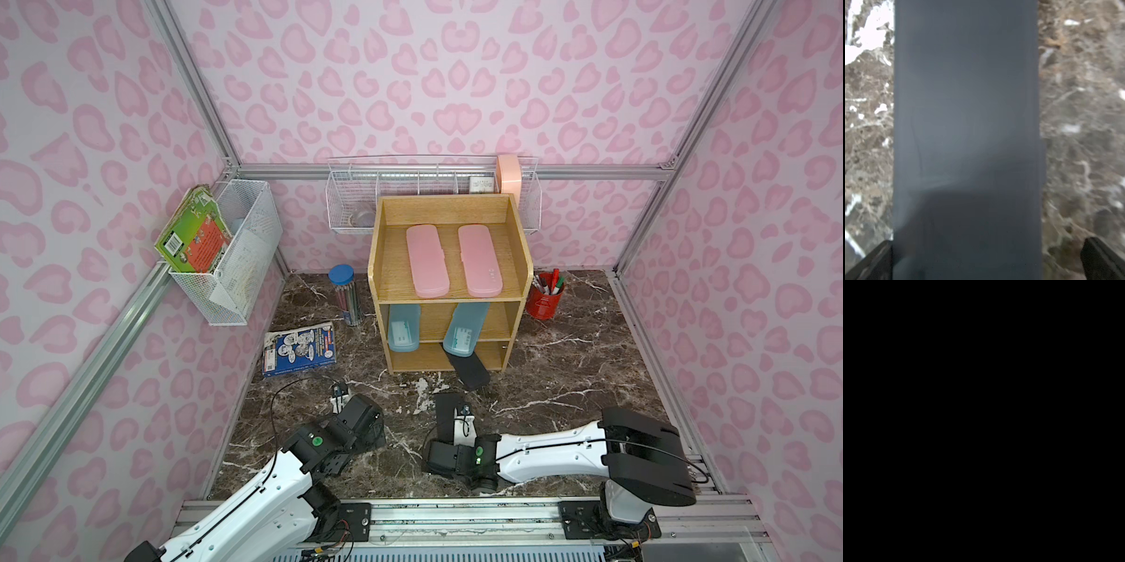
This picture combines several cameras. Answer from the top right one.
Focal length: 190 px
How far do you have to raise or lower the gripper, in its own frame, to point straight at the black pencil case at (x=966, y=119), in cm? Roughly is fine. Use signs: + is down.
-5

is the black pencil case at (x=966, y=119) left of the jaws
yep

